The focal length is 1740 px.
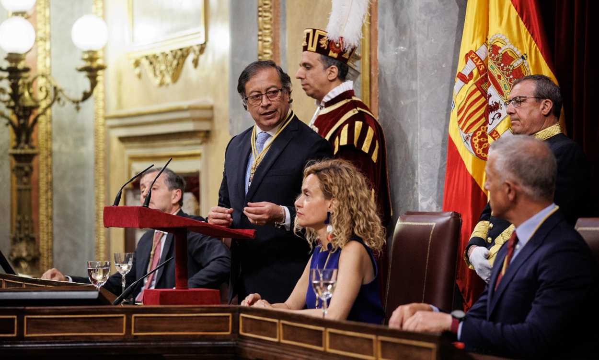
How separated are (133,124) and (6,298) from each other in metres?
9.11

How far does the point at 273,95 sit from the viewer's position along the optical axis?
6660 mm

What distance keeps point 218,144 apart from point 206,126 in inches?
10.3

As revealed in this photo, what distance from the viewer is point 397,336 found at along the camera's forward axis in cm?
386

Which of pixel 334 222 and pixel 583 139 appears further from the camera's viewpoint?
pixel 583 139

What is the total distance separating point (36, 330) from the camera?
5.12 meters

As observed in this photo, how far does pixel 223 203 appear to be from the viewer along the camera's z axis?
714 cm

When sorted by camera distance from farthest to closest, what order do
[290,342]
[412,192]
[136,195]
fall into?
[136,195] → [412,192] → [290,342]

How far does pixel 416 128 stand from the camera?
8.77 m

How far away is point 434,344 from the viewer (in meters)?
3.69

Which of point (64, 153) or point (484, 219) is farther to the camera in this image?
point (64, 153)

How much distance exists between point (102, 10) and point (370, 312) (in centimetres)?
988

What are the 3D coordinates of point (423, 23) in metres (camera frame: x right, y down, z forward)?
(0.62, -0.78, 8.70)

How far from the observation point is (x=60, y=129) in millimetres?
15695

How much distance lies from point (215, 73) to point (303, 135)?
613cm

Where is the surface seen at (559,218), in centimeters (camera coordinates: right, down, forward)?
(65, 9, 434)

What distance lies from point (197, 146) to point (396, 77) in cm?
430

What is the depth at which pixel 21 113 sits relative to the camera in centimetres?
1423

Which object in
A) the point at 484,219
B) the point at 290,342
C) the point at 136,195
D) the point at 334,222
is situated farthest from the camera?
the point at 136,195

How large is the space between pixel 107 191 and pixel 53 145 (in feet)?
2.45

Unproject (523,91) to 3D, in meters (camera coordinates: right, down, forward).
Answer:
(0.88, -0.35, 6.86)

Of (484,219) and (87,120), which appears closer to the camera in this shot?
(484,219)

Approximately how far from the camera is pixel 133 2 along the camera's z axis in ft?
48.0
